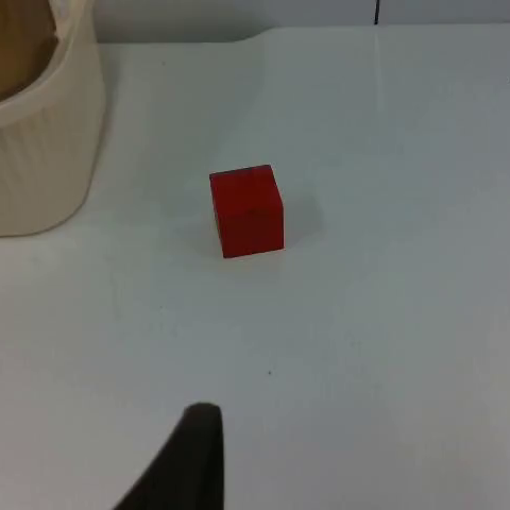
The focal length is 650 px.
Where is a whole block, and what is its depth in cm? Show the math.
Pixel: (247, 210)
Edge pixels: (242, 169), (256, 253)
Size in the image = √((256 − 242)² + (253 − 169)²) = 85 px
Real size ≈ 6.6 cm
Depth = focal length × real size ÷ size in the image = 650 × 6.6 ÷ 85 = 50.5 cm
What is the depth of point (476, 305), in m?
0.46
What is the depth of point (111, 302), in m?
0.48
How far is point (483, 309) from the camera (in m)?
0.46
